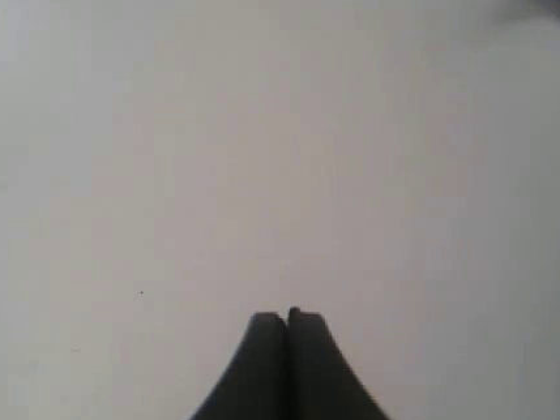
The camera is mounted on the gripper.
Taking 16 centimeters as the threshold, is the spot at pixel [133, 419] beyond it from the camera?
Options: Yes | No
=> Yes
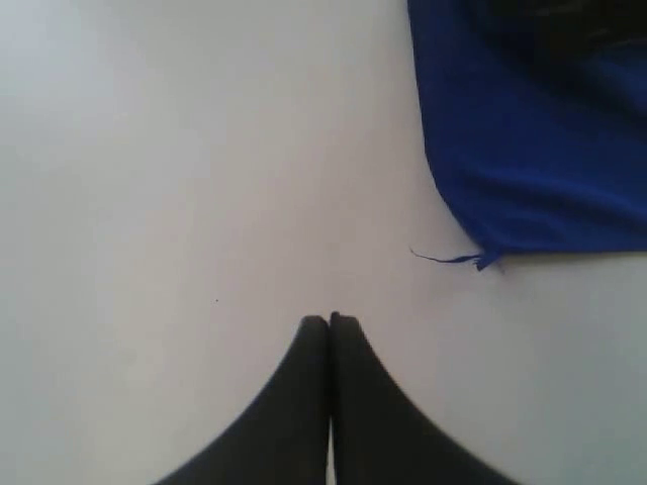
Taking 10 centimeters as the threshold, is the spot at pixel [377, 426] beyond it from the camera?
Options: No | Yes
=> No
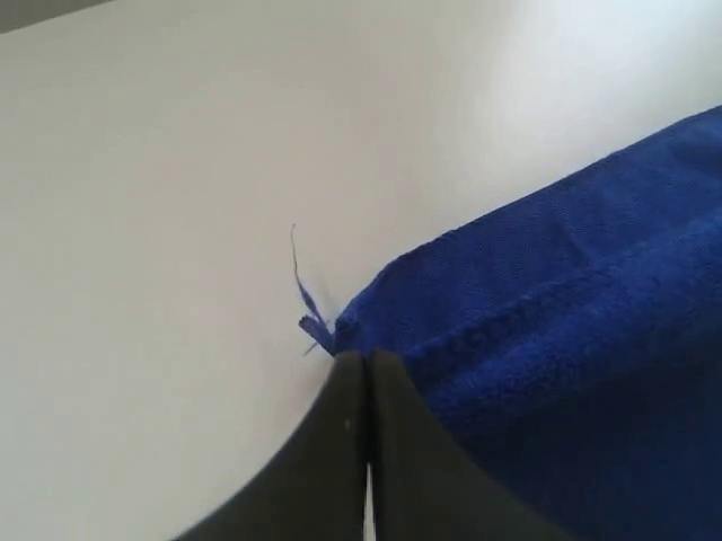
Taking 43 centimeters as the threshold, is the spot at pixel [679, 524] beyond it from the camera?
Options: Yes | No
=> No
